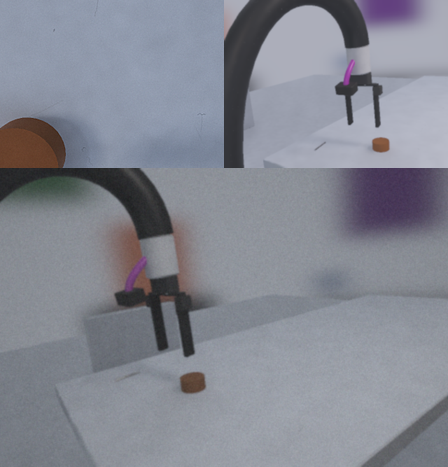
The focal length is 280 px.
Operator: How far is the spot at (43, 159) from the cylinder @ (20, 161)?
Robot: Close to 1.3 cm.
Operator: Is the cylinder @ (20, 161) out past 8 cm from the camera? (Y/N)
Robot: Y
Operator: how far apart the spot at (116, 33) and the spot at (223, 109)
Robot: The distance is about 8.1 cm.
